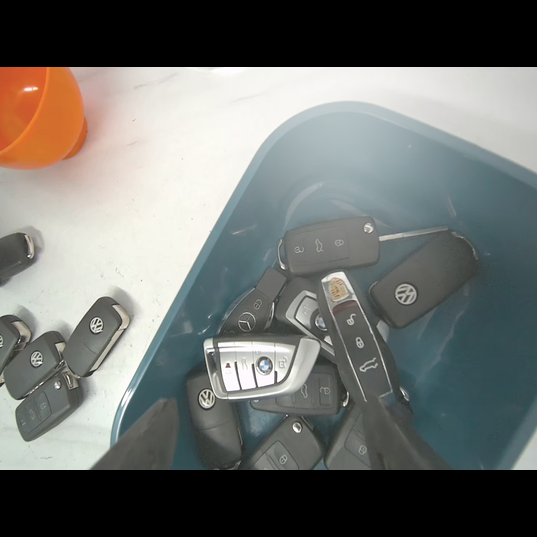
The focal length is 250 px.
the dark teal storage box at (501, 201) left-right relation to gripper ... Right
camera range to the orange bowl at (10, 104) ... 237 mm
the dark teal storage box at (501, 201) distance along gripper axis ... 65 mm
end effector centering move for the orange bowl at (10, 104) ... Left: 244 mm / up: 113 mm
